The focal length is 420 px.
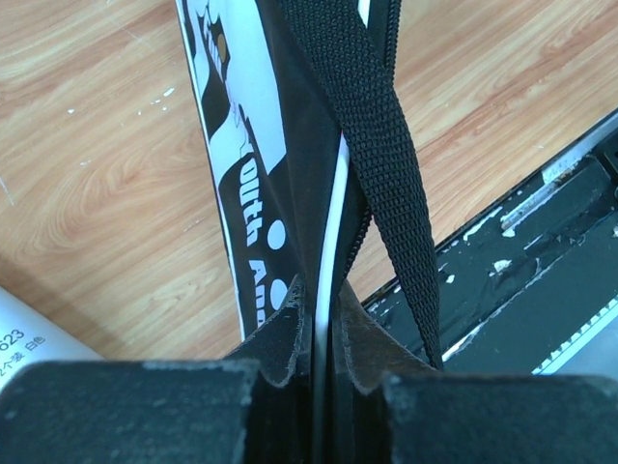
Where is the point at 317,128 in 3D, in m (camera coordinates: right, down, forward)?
(0.002, -0.027, 0.110)

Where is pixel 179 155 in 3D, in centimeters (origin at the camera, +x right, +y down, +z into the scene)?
(-9.5, -5.6, 31.1)

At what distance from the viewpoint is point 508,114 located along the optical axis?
338 millimetres

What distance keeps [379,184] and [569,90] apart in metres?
0.335

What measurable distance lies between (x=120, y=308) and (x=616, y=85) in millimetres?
443

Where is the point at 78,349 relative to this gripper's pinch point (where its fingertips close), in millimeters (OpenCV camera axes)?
(-146, 53, 110)

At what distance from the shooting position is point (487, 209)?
0.331 metres

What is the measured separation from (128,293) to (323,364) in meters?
0.244

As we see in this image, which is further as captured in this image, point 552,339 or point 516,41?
point 516,41

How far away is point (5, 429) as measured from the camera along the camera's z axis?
0.033 meters

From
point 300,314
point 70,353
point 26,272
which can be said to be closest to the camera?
point 300,314

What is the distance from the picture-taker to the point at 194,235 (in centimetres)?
30.5

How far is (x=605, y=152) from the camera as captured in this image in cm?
33.5

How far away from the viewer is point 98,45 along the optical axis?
315 millimetres

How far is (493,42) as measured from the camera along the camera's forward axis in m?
0.344

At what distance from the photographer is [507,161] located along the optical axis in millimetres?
333

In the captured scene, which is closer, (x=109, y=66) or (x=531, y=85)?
(x=109, y=66)

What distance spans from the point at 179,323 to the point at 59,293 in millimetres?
84

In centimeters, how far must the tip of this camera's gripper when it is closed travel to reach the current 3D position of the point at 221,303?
17.0

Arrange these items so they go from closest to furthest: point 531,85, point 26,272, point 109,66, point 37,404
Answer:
point 37,404
point 26,272
point 109,66
point 531,85

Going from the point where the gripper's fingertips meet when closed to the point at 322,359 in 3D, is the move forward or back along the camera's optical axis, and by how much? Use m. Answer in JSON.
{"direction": "back", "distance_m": 0.059}

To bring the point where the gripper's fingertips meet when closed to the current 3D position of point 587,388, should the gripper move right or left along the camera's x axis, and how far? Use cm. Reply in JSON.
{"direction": "right", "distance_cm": 1.8}

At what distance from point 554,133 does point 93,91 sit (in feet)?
1.199

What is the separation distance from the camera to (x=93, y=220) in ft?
0.986

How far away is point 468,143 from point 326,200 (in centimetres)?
26.6

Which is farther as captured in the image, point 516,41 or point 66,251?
point 516,41

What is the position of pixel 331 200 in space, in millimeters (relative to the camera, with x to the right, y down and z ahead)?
(6, -8, 105)
